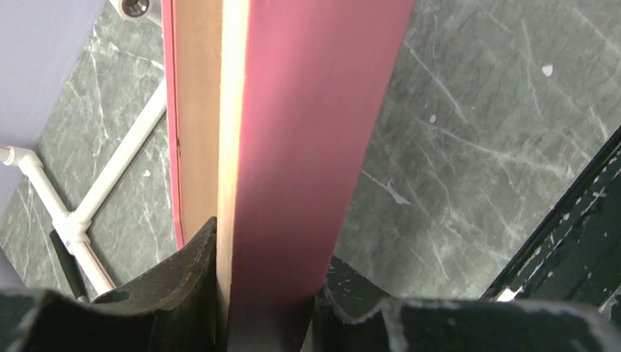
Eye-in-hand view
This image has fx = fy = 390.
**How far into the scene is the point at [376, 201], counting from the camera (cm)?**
41.7 centimeters

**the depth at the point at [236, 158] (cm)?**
5.8 centimeters

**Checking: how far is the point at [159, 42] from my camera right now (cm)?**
57.0 centimeters

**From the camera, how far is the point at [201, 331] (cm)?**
7.8 centimeters

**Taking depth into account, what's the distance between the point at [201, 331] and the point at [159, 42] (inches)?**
23.0 inches

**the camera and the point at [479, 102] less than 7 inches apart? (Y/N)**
N

